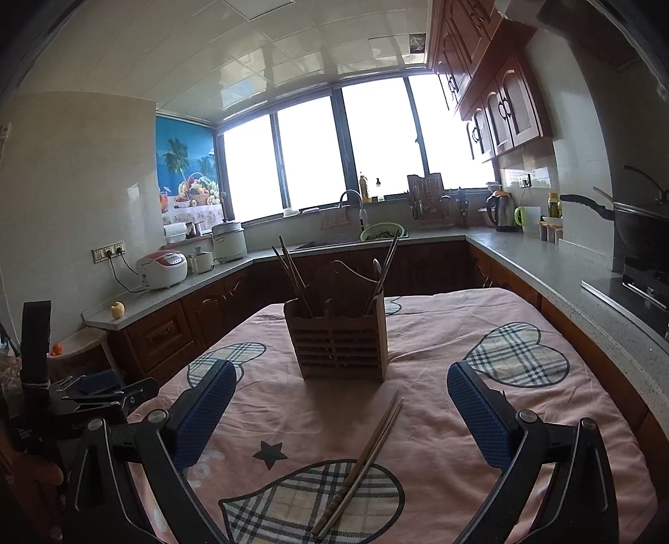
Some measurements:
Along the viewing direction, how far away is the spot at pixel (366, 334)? 37.2 centimeters
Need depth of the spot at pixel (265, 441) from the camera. 29.0 centimeters
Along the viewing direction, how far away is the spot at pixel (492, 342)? 41.5 centimeters
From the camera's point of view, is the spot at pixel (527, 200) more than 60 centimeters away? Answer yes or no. Yes
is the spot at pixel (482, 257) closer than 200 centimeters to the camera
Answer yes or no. Yes
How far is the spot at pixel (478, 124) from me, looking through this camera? 133.4 centimeters
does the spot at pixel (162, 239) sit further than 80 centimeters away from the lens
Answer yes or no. Yes
